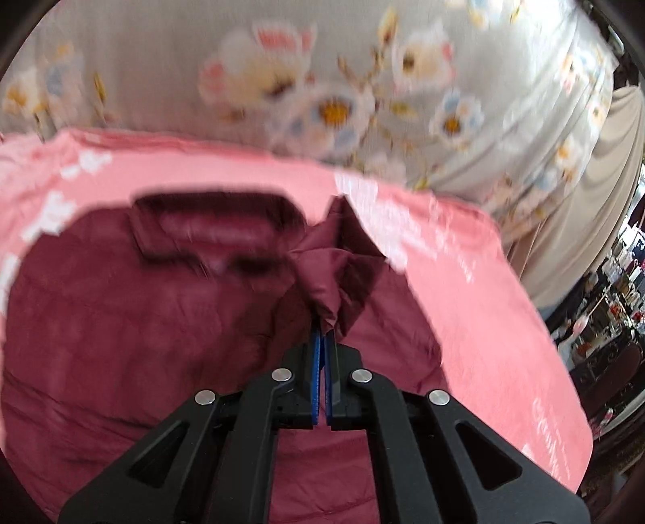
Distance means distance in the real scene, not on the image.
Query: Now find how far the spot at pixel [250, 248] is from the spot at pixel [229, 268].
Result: about 5.0 cm
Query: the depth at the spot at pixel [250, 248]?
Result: about 30.4 cm
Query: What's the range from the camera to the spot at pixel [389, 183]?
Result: about 59.9 cm
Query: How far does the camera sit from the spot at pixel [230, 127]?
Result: about 38.5 cm
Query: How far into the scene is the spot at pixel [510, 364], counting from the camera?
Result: about 32.5 cm
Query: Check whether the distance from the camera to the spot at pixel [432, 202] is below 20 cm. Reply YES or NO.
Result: NO
